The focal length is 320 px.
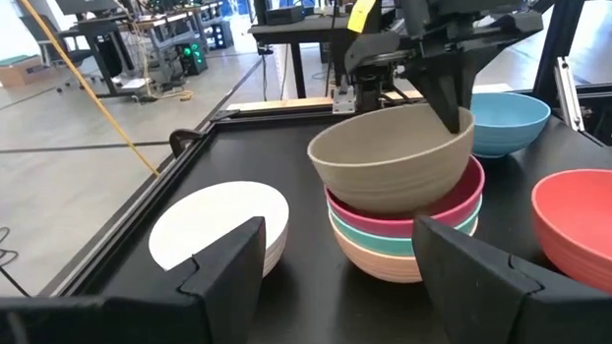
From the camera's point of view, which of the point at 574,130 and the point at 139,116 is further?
the point at 139,116

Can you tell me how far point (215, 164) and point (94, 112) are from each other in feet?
12.418

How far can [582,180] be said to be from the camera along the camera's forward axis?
1.123ft

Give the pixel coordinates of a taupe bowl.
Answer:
(394, 158)

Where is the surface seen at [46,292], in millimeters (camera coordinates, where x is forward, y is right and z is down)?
(1454, -1186, 552)

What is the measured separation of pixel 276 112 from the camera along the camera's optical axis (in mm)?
762

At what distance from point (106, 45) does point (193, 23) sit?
134.2 centimetres

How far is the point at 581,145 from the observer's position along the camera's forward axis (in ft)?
1.647

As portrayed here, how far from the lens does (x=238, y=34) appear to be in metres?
5.415

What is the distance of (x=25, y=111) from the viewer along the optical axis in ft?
13.087

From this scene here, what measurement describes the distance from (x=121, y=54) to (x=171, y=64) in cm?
54.5

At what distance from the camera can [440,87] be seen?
0.982 feet

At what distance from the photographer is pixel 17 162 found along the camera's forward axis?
2.725 metres

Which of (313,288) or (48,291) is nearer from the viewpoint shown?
(313,288)

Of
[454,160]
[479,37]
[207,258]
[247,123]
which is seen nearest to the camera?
[207,258]

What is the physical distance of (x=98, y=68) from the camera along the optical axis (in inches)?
148.03

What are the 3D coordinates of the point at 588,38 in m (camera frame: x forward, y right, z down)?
(3.467, 3.137, -1.478)

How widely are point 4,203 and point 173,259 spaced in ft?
8.769
